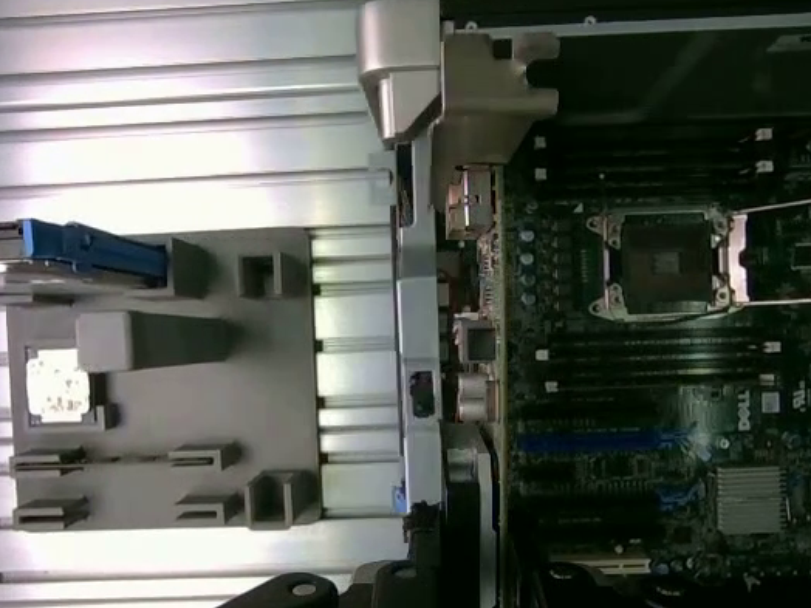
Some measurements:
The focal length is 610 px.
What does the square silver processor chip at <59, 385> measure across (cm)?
~4.5 cm
